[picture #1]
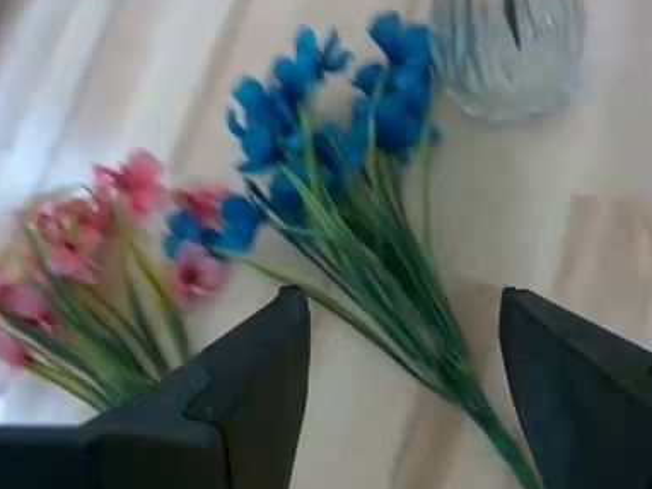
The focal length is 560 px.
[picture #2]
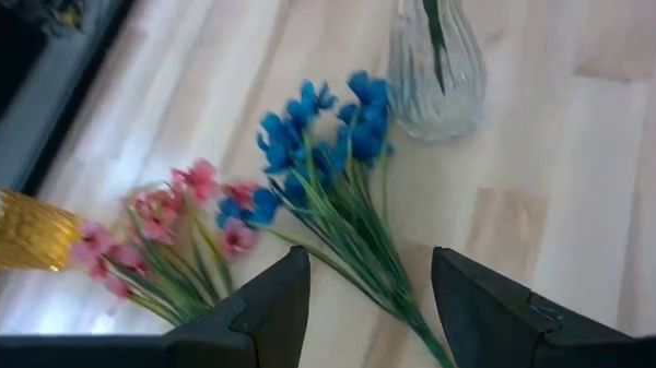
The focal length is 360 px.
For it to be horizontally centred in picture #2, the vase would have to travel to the left.
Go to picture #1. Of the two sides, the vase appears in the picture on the right.
